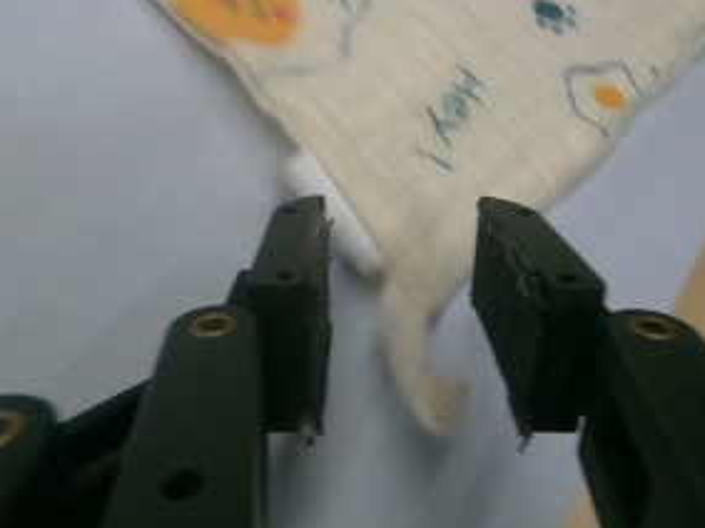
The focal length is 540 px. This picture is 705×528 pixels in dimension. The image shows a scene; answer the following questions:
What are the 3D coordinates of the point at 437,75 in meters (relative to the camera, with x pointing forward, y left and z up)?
(0.154, -0.024, 0.054)

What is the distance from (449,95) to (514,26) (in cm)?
4.1

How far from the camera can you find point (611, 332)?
7.2cm

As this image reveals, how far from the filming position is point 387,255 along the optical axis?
11.5cm

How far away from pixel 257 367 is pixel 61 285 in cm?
6.8

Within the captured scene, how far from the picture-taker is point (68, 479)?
0.061m

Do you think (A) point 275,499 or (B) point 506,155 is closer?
(A) point 275,499

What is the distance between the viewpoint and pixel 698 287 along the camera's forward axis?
6.16 inches

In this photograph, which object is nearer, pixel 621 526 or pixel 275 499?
pixel 621 526

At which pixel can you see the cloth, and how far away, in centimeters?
(424,320), 11.2 centimeters

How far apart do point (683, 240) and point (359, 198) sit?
0.094 metres

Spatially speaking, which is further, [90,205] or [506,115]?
[506,115]

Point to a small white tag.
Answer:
[335, 207]

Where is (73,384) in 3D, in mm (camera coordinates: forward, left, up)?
(106, 54, -23)

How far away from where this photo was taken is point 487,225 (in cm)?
10.0

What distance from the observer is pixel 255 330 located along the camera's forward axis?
0.073 meters

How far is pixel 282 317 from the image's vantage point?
0.256ft

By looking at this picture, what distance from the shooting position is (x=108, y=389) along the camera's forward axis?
10.7 cm
